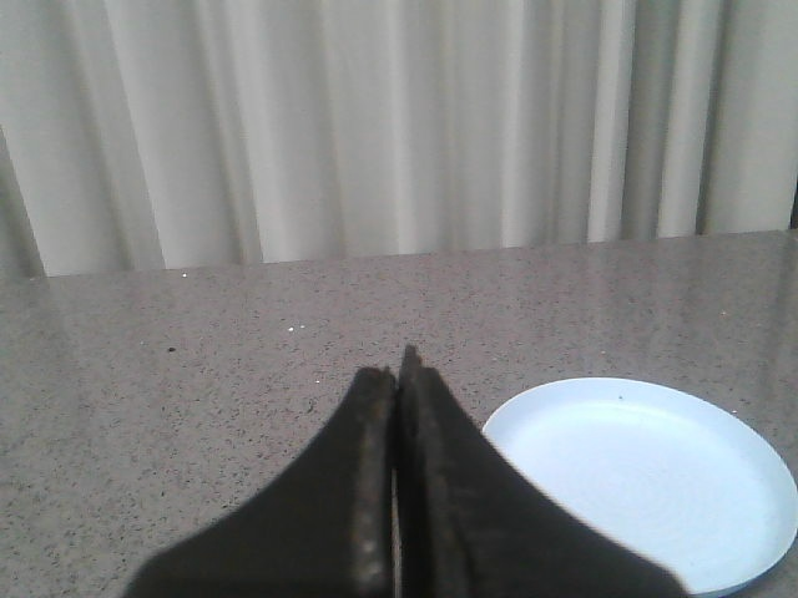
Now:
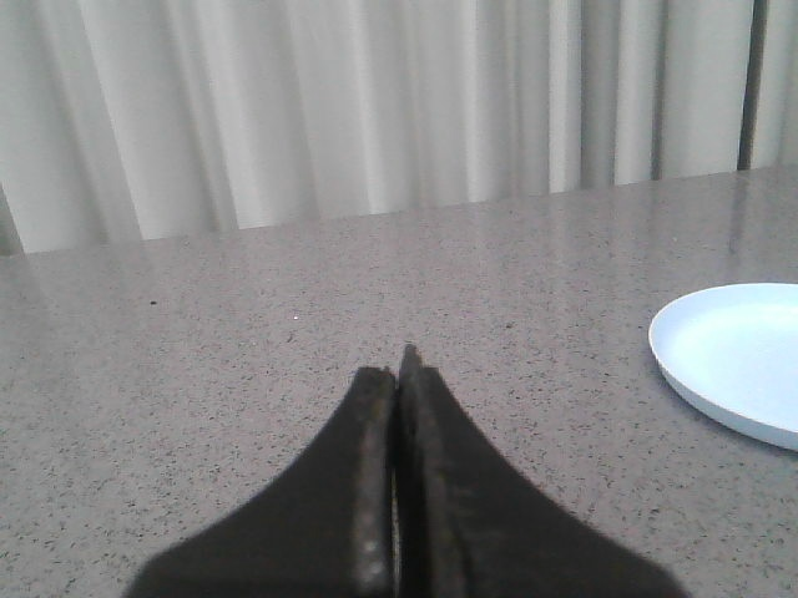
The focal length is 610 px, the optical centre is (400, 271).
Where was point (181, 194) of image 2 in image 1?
[206, 225]
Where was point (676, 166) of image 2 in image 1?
[723, 219]
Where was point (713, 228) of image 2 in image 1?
[765, 302]
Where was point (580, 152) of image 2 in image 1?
[622, 201]
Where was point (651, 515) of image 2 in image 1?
out of view
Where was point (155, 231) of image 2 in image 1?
[179, 260]
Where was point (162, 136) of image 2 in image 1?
[190, 166]
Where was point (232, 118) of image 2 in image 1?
[262, 152]
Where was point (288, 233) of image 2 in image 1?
[313, 272]
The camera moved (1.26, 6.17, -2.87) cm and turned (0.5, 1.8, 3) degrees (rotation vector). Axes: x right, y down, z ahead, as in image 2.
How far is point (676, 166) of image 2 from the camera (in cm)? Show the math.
Match in image 1: (723, 219)
Lens distortion: small
Without the rotation = (723, 219) rotated by (-0.5, -1.8, -3) degrees = (696, 209)
Disparity in y = 209 − 166 = 43 px
Pixels from centre = 209 − 271 = -62 px
Depth = (focal length × move down − pixels from centre × move ahead) / disparity = (610 × 6.17 − (-62) × (-2.87)) / 43 = (3763.7 − 177.94) / 43 = 3585.76 / 43 = 83.4 cm
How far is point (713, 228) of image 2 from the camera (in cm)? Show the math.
Match in image 1: (765, 302)
Lens distortion: small
Without the rotation = (765, 302) rotated by (-0.5, -1.8, -3) degrees = (741, 288)
Disparity in y = 288 − 228 = 60 px
Pixels from centre = 288 − 271 = 17 px
Depth = (focal length × move down − pixels from centre × move ahead) / disparity = (610 × 6.17 − 17 × (-2.87)) / 60 = (3763.7 − (-48.79)) / 60 = 3812.49 / 60 = 63.5 cm
